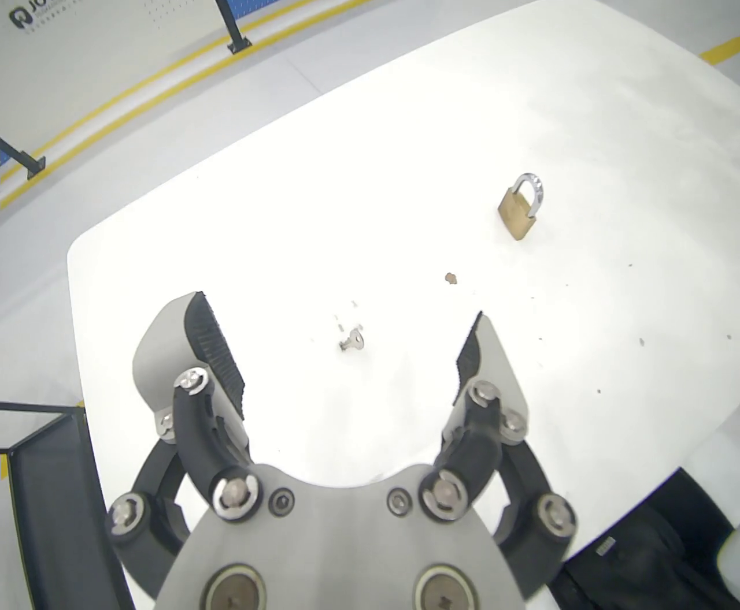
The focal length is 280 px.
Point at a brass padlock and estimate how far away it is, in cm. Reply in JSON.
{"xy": [517, 215], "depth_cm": 26.9}
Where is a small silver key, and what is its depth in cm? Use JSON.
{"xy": [355, 339], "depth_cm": 26.8}
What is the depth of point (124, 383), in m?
0.29
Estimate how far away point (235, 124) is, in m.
1.33
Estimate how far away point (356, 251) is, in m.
0.31
